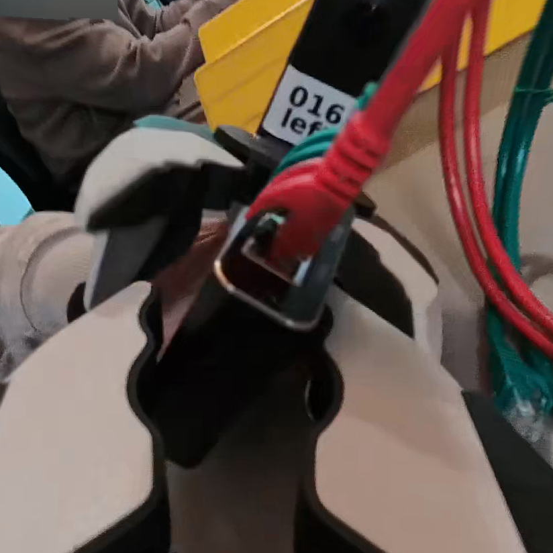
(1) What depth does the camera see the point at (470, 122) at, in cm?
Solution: 19.8cm
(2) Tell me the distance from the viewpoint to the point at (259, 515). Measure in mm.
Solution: 202mm
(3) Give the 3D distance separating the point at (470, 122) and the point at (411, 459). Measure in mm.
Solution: 149mm
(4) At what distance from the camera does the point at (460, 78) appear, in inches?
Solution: 16.5in
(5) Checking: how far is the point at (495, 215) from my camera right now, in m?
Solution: 0.202m
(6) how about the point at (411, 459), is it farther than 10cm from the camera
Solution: Nope
